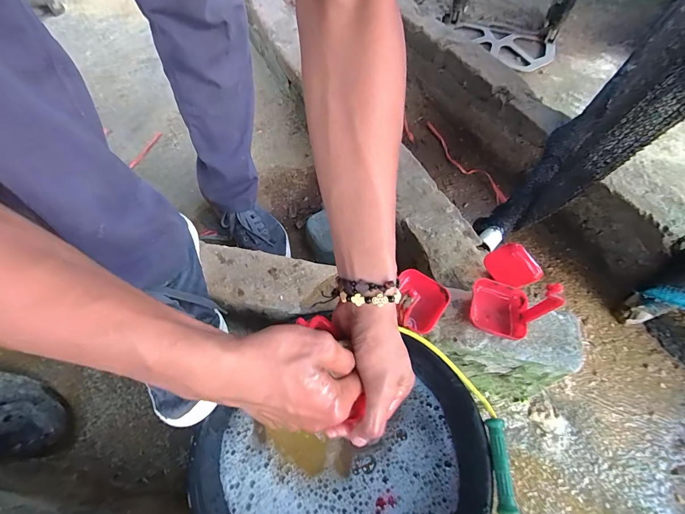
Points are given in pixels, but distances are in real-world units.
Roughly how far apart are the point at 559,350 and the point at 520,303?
0.213 ft

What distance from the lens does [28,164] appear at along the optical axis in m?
0.207

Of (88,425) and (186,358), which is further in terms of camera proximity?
(88,425)

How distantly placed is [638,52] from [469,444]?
0.954 m

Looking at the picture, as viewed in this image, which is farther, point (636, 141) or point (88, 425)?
point (88, 425)

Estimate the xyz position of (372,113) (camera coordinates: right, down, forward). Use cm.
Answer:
(2.1, -10.2, 23.6)

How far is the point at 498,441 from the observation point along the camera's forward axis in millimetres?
316

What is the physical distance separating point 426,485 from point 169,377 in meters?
0.299

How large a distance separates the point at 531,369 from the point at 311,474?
0.930 feet

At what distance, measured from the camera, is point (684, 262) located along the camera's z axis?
21.77 inches

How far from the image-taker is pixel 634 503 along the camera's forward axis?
0.499 m

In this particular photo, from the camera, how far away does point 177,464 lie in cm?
50.8

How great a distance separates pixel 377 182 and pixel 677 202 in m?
0.695

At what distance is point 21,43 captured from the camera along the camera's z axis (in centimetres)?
20.0

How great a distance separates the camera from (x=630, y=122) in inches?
16.71

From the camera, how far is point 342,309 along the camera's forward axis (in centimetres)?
29.9

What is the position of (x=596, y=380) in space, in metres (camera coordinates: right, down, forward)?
(0.452, 0.221, 0.596)

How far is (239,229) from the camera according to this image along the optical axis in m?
0.679

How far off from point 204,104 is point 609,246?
807mm

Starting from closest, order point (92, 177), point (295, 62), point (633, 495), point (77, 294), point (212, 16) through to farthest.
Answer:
point (77, 294) < point (92, 177) < point (212, 16) < point (633, 495) < point (295, 62)

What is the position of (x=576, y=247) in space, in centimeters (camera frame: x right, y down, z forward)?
(50.8, -2.2, 72.6)

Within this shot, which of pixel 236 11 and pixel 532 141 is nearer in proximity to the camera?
pixel 236 11

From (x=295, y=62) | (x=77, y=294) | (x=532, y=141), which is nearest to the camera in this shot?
(x=77, y=294)
